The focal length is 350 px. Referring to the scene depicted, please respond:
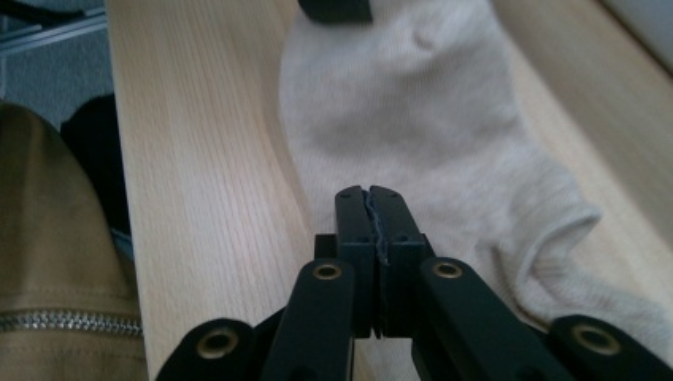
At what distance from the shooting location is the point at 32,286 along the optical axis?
0.482 feet

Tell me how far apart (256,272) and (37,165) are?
0.494 ft

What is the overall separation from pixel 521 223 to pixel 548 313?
0.094 ft

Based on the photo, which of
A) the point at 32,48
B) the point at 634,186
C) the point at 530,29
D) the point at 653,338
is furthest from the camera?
the point at 32,48

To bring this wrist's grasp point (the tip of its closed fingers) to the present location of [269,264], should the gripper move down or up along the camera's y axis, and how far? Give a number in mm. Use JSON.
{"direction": "down", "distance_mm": 20}

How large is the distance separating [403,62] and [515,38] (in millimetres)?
83

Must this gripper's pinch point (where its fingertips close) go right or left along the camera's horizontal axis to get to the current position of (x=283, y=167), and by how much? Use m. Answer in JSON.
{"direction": "left", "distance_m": 0.030}

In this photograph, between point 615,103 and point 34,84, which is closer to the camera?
point 615,103

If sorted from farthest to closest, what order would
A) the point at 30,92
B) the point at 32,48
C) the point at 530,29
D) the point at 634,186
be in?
the point at 32,48 → the point at 30,92 → the point at 530,29 → the point at 634,186

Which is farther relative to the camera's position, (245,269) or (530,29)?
(530,29)

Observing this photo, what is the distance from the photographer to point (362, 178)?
115 millimetres

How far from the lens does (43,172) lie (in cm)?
18.3

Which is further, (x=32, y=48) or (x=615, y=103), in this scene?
(x=32, y=48)

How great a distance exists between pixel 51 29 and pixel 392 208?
1.516m

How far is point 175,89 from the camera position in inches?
6.10

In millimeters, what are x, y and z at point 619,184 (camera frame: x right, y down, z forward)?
(103, -2, 124)

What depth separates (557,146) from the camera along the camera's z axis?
0.432 feet

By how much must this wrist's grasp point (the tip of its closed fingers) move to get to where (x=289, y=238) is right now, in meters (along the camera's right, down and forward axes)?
(-0.026, 0.011, 0.013)

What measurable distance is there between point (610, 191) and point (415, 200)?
74 mm

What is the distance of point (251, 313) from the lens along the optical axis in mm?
116

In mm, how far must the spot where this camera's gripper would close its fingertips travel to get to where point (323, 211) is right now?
14

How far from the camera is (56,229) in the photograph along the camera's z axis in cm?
16.7

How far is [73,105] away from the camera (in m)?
1.010

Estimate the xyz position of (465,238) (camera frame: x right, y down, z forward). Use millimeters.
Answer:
(41, 15, 108)

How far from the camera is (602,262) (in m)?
0.115

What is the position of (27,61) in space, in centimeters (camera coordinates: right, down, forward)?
(-97.9, -41.1, 109.0)

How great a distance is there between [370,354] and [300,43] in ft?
0.338
